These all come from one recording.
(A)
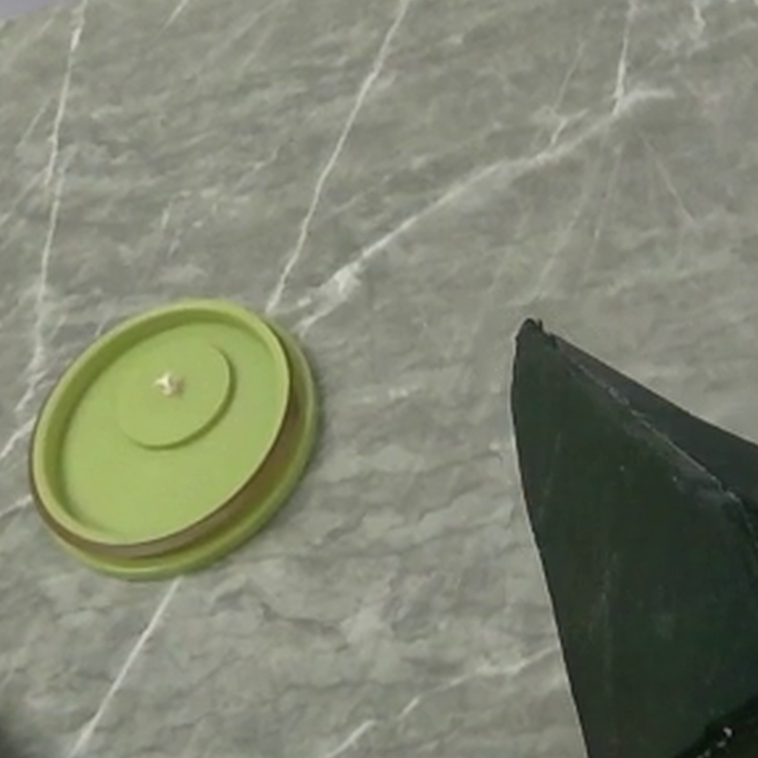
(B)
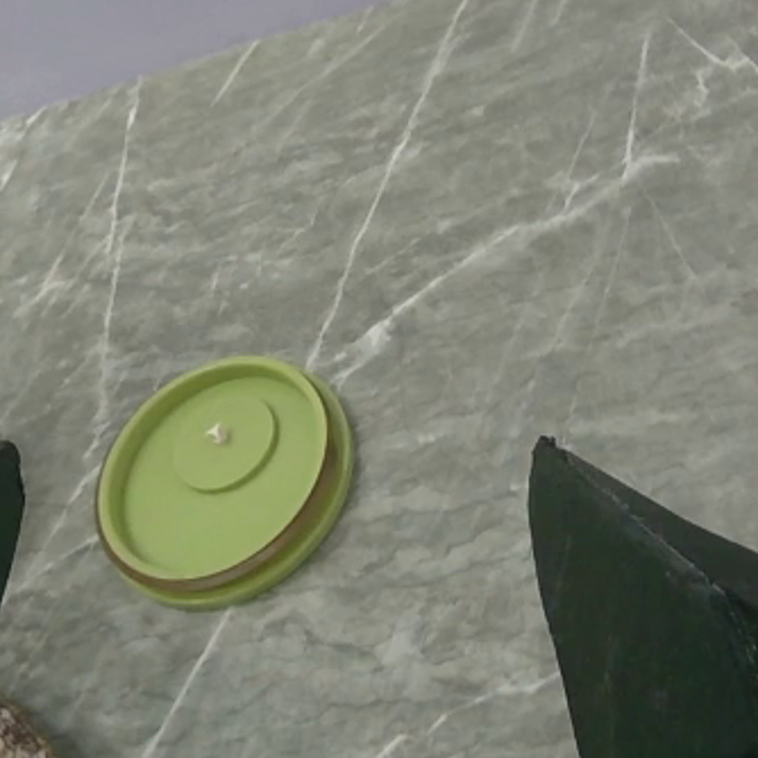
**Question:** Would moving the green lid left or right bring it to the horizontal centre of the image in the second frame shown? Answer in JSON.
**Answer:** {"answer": "right"}

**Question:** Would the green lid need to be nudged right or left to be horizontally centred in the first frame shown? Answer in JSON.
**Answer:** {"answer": "right"}

